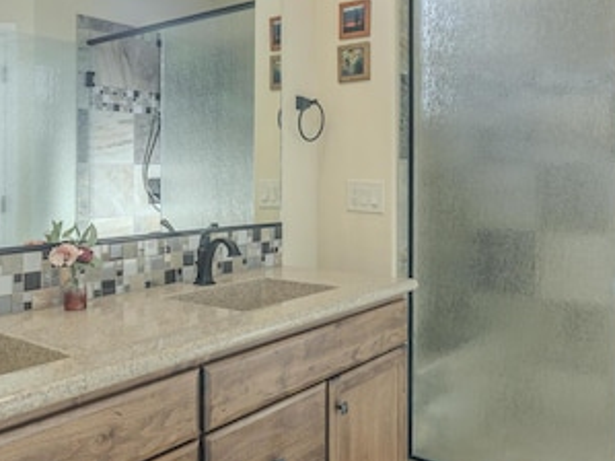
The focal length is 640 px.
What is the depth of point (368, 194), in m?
2.521
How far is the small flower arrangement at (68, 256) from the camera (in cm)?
173.6
